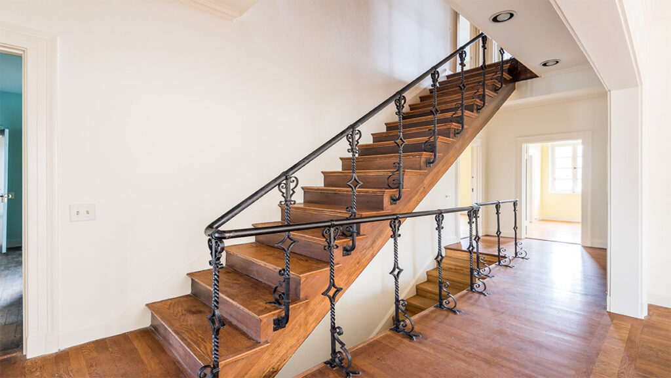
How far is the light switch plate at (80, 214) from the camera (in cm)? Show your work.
Endpoints: (69, 213), (95, 212)
Actual size ≈ 18.6 cm
Size in pixels = sqrt((95 - 69)^2 + (213 - 212)^2) = 26 px
Focal length ≈ 310 px
Distance from the camera = focal length * actual size / size in pixels = 310 * 18.6 / 26 = 221.8 cm
